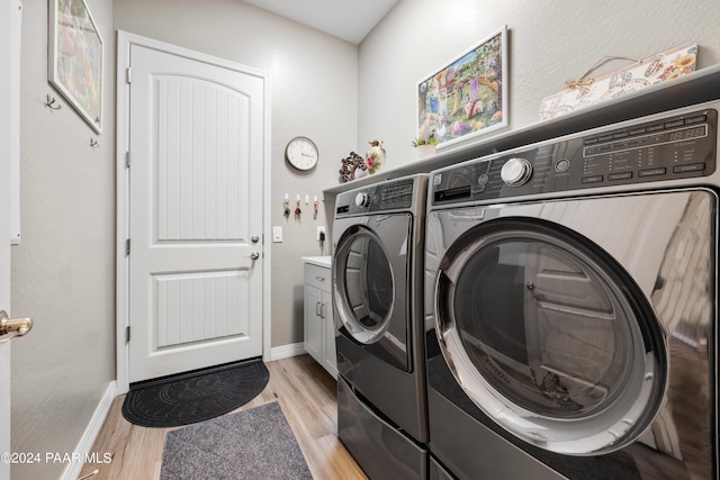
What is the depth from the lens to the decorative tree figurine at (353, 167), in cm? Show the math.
Edges: (353, 151), (352, 180)
True size across the line of sight ≈ 24.7 cm
Apparent size = sqrt((353 - 352)^2 + (180 - 151)^2) = 29 px
Focal length ≈ 300 px
Distance = focal length * true size / apparent size = 300 * 24.7 / 29 = 255.5 cm
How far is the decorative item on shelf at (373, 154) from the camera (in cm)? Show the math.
Edges: (375, 139), (374, 173)
True size across the line of sight ≈ 25.8 cm
Apparent size = sqrt((375 - 374)^2 + (173 - 139)^2) = 34 px
Distance = focal length * true size / apparent size = 300 * 25.8 / 34 = 227.6 cm
